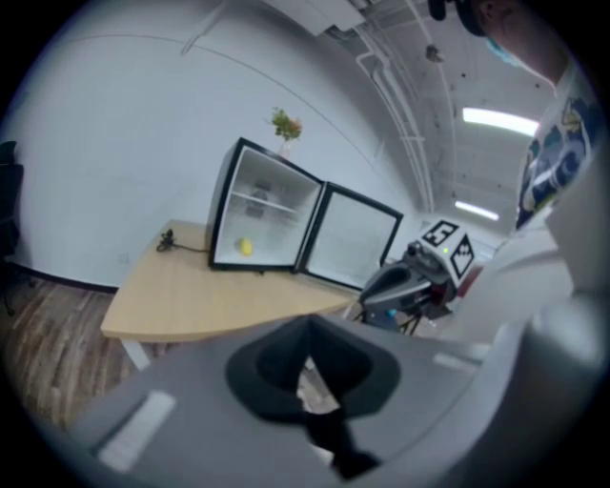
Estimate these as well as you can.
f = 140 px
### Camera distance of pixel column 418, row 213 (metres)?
4.22 m.

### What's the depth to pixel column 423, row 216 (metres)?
4.10 m.

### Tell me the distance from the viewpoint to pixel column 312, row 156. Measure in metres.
1.32 m.

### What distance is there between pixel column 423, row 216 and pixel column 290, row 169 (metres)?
5.45 m.

